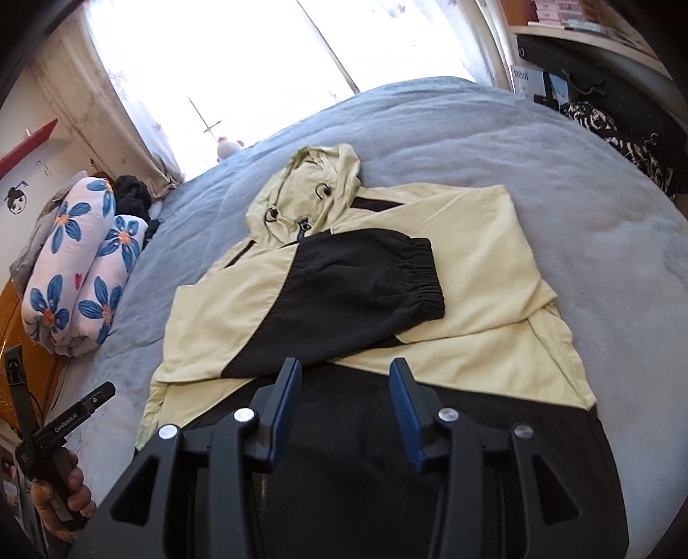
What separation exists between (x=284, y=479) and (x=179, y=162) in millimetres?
1601

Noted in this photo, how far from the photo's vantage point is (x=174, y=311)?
0.42m

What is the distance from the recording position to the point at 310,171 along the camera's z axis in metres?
0.49

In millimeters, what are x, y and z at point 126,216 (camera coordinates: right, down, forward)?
(-943, -339, 806)

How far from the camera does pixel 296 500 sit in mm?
153

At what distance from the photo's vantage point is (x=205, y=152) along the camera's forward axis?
1181mm

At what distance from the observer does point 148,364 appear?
0.39 metres

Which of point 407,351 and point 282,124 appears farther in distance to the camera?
point 282,124

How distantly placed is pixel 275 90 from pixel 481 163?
110.8cm

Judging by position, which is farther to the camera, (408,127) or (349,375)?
(408,127)

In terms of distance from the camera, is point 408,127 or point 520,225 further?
point 408,127

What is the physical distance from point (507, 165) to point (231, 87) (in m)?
1.30

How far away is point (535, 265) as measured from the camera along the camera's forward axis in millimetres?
208

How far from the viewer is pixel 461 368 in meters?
0.19

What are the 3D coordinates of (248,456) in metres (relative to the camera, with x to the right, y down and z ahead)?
(-0.027, 0.046, 0.061)

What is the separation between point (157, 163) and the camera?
104.4 centimetres

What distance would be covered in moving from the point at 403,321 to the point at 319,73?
1.21 m
